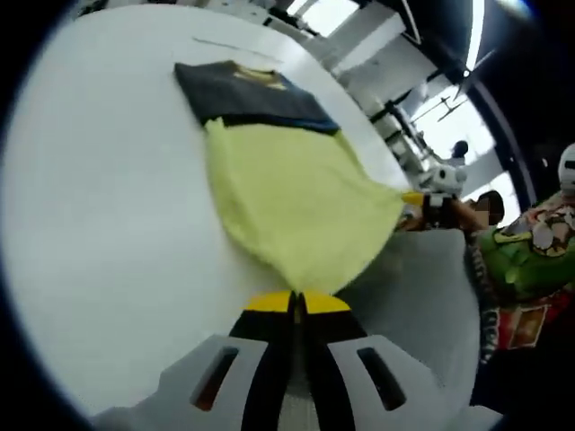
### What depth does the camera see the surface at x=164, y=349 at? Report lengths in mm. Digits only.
91

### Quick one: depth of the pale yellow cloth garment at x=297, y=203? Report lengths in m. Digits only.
0.221

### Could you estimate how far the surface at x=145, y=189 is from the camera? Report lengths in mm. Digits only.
133

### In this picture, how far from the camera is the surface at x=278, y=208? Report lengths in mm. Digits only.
205

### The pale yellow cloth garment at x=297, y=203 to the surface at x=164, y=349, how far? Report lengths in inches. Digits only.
8.0

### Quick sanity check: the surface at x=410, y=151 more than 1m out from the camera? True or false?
True

